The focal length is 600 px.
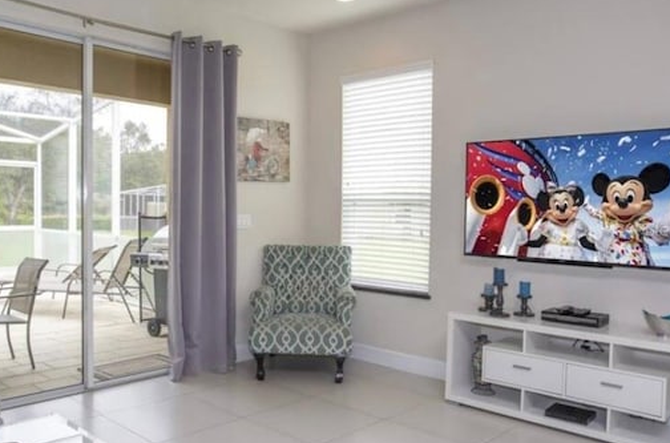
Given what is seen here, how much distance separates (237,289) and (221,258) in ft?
1.47

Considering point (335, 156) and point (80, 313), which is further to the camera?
point (335, 156)

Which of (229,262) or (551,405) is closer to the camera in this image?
(551,405)

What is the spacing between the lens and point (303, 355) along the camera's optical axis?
187 inches

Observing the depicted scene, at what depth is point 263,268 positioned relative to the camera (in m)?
4.89

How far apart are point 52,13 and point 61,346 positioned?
85.3 inches

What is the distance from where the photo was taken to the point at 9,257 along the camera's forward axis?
11.9 ft

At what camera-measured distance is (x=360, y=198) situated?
5.05m

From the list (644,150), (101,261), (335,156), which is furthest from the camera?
(335,156)

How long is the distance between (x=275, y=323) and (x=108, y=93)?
2007 millimetres

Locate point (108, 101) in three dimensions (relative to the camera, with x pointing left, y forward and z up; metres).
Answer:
(1.58, 4.11, 0.83)

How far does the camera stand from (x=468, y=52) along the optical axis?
14.3 feet

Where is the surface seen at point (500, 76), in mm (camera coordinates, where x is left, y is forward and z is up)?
(-1130, 4199, 993)

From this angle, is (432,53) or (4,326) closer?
(4,326)

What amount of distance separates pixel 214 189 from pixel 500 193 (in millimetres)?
2049

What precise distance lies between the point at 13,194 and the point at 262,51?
2.31 m

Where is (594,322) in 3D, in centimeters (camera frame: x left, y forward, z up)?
(-146, 346, -57)

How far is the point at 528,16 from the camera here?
405 centimetres

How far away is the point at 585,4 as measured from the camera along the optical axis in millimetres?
3802

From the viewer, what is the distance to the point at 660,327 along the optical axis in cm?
327

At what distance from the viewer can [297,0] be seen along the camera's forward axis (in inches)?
173

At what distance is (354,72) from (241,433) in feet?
9.95

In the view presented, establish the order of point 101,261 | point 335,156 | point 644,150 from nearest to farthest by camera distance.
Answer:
point 644,150
point 101,261
point 335,156
